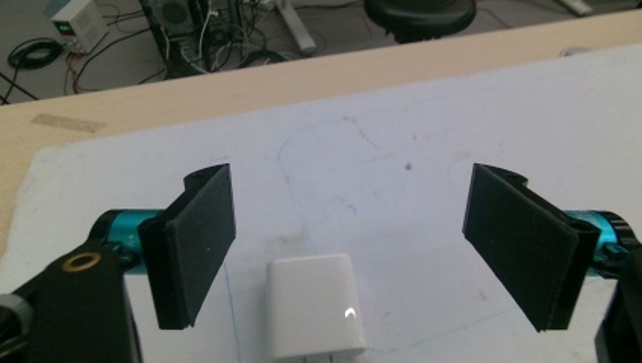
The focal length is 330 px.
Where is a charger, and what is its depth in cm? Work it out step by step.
Position in the image: (314, 313)
Edges: (267, 314), (359, 306)
Apparent size = √((359 - 267)² + (314 - 306)²) = 92 px
True size ≈ 4.5 cm
Distance from the camera = focal length × true size / apparent size = 330 × 4.5 / 92 = 16.1 cm
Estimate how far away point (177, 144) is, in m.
0.26
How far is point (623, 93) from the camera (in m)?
0.31
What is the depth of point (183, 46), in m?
1.32
